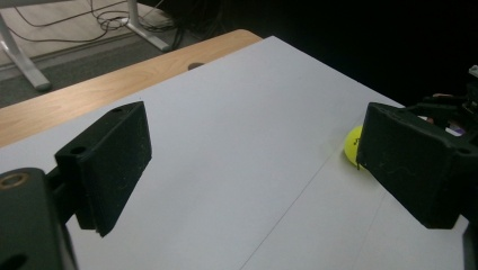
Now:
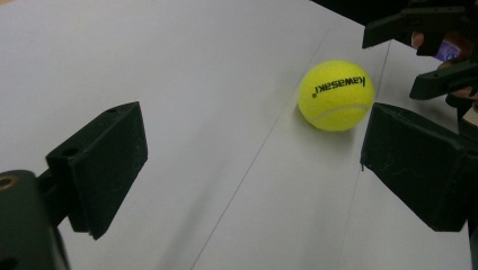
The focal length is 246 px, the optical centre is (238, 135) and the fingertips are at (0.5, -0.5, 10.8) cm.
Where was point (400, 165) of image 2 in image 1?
[395, 164]
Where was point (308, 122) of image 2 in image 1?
[350, 161]
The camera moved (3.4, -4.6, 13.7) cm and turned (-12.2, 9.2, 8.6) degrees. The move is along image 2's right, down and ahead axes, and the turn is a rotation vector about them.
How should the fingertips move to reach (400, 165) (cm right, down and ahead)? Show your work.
Same point in image 1: (395, 164)
Lens distortion: small
With the camera's turn undone = (395, 164) rotated by (12.2, -9.2, -8.6) degrees = (344, 92)
Shift in y = 92 − 165 = -73 px
Pixels from centre = 92 − 135 = -43 px
Depth = (focal length × move down − pixels from centre × move ahead) ÷ shift = (246 × (-4.6) − (-43) × 13.7) ÷ (-73) = (-1131.6 − (-589.1)) ÷ (-73) = -542.5 ÷ (-73) = 7.4 cm
Right of the camera = (x − centre x) × depth ÷ focal length = (400 − 238) × 7.4 ÷ 246 = 4.9 cm
Down from the camera = (y − centre y) × depth ÷ focal length = (165 − 135) × 7.4 ÷ 246 = 0.9 cm
From the fingertips = (right, down, depth) − fingertips = (4.9, 0.9, 7.4) − (0.5, -0.5, 10.8) = (4.4, 1.4, -3.4) cm
Between the fingers? maybe
